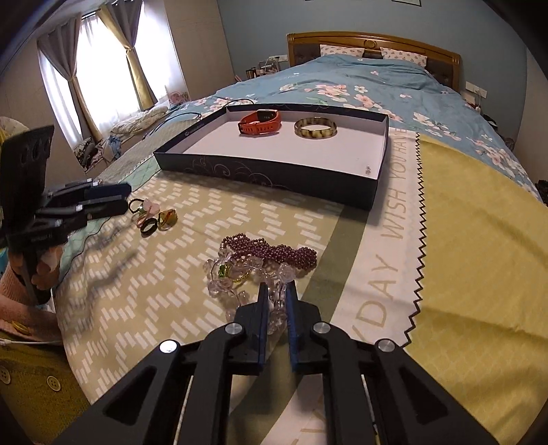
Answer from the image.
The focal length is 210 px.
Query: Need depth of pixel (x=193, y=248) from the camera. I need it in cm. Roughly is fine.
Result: 17cm
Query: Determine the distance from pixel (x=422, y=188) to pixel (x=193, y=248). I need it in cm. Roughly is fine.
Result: 23cm
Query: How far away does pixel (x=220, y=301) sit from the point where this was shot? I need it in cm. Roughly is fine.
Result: 13cm
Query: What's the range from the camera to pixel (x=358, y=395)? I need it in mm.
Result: 44mm
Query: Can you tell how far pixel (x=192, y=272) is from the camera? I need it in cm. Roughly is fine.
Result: 15cm
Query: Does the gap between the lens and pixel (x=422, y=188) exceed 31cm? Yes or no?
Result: No
